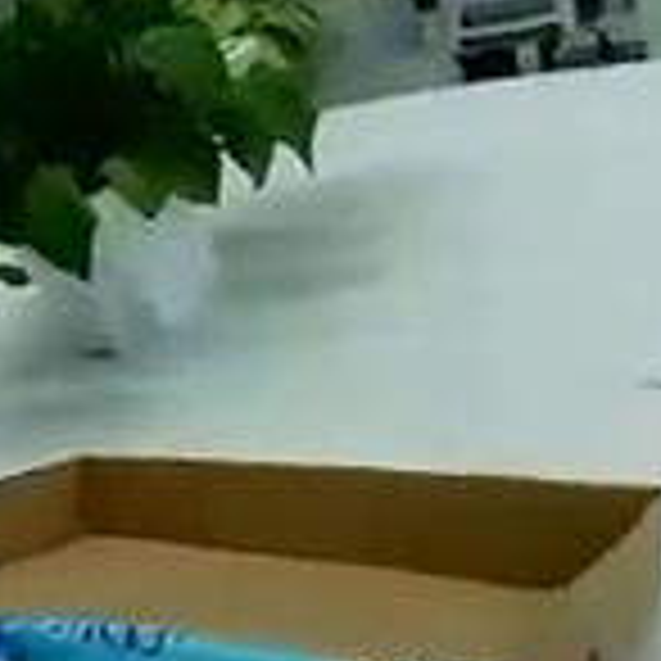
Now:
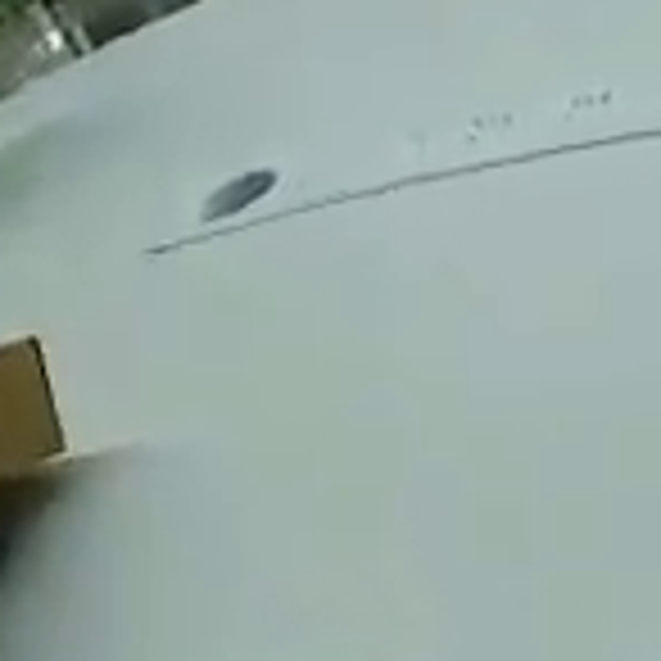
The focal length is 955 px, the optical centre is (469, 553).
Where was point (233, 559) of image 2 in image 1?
out of view
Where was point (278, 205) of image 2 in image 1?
out of view
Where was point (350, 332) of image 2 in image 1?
out of view
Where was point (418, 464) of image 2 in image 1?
out of view
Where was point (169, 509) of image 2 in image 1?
out of view
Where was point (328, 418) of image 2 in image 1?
out of view
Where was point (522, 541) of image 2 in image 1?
out of view
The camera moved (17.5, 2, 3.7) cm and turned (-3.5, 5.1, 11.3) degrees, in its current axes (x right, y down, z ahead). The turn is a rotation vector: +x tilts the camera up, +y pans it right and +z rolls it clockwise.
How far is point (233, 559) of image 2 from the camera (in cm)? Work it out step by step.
In image 1: out of view, so can't triangulate
Estimated depth ≈ 24.6 cm
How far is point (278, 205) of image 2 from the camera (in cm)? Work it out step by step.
In image 1: out of view, so can't triangulate
Estimated depth ≈ 39.4 cm
